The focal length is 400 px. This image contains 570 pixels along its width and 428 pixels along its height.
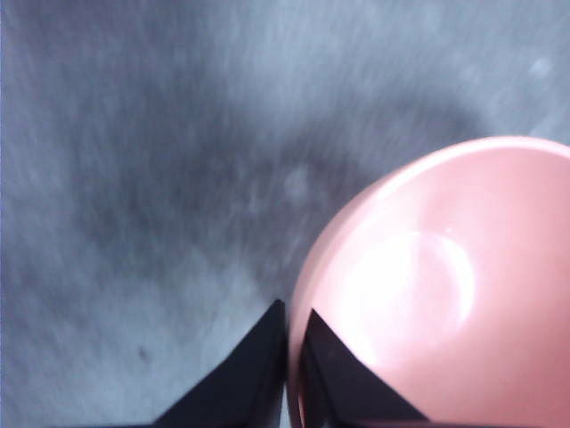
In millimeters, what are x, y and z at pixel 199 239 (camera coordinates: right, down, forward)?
(-35, 10, 156)

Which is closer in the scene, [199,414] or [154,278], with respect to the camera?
[199,414]

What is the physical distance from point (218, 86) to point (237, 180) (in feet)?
0.12

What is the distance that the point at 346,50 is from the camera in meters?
0.17

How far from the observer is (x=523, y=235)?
15.2cm

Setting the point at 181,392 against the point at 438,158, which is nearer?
the point at 438,158

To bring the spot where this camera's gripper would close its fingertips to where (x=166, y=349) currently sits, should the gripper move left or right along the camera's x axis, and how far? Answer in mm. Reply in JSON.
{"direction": "left", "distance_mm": 48}

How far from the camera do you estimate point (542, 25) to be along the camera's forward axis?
18.7 centimetres

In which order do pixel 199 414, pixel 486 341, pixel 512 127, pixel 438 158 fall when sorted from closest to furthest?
1. pixel 199 414
2. pixel 438 158
3. pixel 486 341
4. pixel 512 127

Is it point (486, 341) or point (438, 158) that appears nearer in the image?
point (438, 158)

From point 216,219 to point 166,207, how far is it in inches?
0.75

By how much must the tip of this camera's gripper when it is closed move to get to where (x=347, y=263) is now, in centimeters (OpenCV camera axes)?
(2.0, -1.1, 3.1)

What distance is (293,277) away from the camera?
0.537ft

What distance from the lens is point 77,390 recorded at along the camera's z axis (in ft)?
0.48

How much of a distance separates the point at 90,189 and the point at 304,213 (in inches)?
3.16

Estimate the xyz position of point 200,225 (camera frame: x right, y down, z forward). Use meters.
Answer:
(-0.035, 0.004, 0.156)

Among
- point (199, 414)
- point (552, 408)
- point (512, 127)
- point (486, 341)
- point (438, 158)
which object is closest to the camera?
point (199, 414)

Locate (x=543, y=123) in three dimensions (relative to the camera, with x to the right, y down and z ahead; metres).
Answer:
(0.116, -0.042, 0.188)

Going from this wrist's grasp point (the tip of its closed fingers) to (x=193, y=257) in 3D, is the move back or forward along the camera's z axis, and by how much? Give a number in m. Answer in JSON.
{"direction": "forward", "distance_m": 0.032}

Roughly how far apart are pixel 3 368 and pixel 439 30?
21.6cm

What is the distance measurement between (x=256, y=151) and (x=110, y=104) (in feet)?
0.18

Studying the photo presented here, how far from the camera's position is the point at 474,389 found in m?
0.15

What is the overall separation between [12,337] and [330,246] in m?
0.12

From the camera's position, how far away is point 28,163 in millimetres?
143

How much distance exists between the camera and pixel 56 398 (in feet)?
0.48

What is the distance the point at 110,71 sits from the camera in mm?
148

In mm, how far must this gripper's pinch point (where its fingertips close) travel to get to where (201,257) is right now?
50
